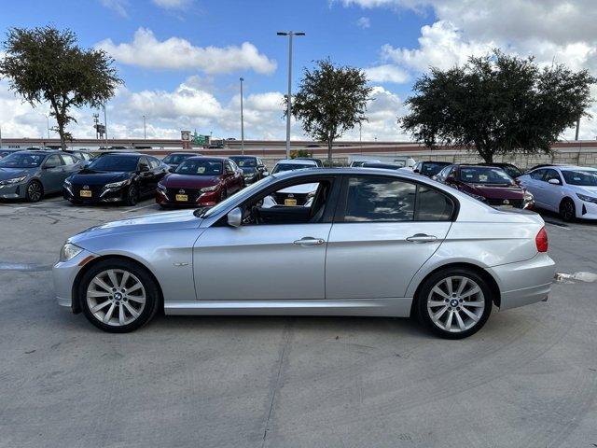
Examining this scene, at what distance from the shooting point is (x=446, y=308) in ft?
14.0

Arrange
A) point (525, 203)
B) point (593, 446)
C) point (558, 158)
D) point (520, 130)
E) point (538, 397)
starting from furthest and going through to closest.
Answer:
point (558, 158) > point (520, 130) > point (525, 203) > point (538, 397) > point (593, 446)

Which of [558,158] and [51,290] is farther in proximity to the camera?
[558,158]

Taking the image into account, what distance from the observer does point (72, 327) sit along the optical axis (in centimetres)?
448

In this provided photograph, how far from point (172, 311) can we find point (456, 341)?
8.45 feet

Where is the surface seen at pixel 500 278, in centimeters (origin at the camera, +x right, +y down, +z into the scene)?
(180, 49, 422)

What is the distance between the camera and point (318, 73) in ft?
103

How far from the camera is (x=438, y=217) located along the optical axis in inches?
169

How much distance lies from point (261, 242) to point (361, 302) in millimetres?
1039

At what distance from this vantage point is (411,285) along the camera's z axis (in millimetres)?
4195

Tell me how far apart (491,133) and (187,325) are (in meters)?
26.6

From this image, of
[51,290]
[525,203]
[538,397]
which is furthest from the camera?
[525,203]

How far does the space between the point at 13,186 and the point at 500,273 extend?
13.5m

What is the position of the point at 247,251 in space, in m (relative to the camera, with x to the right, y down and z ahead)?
(-0.44, 0.24, 4.13)

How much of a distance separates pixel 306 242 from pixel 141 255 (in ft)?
4.75

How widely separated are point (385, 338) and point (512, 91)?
24785 mm

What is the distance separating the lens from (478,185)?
12836 millimetres

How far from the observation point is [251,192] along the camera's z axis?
4.44 m

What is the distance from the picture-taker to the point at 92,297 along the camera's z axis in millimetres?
4289

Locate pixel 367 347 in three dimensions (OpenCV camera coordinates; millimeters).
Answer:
(602, 1071, 4109)

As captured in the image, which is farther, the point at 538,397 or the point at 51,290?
the point at 51,290

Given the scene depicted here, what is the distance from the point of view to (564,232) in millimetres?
10891
